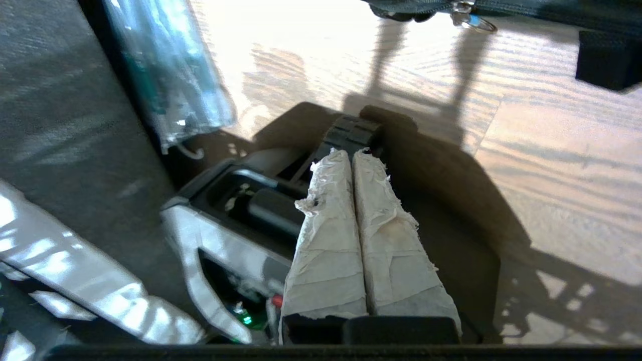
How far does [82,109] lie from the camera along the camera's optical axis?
1.692 feet

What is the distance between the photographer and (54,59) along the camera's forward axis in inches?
18.03

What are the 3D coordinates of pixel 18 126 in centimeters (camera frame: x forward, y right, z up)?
(44.8, -42.5, 8.0)

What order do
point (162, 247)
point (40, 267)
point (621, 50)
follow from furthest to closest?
point (162, 247)
point (40, 267)
point (621, 50)

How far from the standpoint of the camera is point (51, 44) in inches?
17.64

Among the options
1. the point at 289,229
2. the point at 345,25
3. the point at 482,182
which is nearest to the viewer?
the point at 289,229

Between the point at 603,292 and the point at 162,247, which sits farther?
the point at 162,247

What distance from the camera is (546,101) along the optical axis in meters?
0.338

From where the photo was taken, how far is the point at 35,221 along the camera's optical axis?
50.3cm

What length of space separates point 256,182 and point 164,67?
0.314m

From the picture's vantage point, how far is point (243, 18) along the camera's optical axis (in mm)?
464

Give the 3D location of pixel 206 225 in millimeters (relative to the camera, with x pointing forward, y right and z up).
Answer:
(339, -121, -45)

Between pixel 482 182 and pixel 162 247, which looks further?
pixel 162 247

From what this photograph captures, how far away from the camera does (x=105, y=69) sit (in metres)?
0.525

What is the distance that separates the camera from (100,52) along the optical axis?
0.507 m

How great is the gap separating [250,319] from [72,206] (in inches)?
15.63

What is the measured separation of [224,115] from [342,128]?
1.031ft

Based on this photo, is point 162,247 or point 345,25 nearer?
point 345,25

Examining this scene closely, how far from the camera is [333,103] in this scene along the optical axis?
488mm

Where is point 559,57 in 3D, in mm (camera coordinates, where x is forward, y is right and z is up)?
(307, 228, 121)

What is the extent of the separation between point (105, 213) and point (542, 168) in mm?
731

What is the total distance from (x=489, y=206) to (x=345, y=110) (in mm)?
254

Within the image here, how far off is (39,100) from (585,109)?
2.257ft
